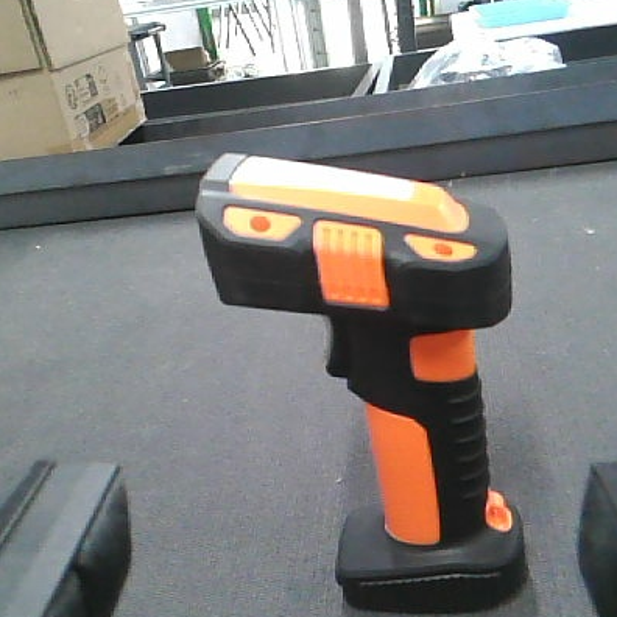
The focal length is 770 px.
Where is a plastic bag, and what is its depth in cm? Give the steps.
Position in the image: (463, 59)
Edge pixels: (423, 66), (557, 47)
Apparent size = sqrt((557 - 423)^2 + (66 - 47)^2) = 135 px
True size: about 26.9 cm
Distance = focal length * true size / apparent size = 770 * 26.9 / 135 = 153.4 cm
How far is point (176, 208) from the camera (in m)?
0.866
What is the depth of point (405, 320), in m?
0.255
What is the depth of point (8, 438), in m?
0.494
